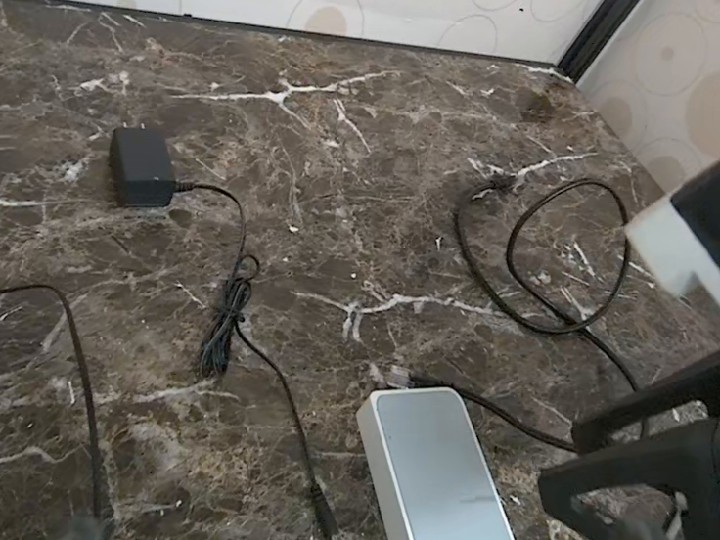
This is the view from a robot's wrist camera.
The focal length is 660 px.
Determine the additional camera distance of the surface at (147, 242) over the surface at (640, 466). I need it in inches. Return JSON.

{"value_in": 7.4}

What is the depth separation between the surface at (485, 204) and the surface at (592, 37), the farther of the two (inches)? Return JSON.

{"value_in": 11.4}

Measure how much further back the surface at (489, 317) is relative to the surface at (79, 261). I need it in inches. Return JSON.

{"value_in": 5.3}

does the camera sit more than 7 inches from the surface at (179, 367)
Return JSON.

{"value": true}

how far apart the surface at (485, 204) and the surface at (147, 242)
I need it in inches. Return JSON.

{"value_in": 12.9}

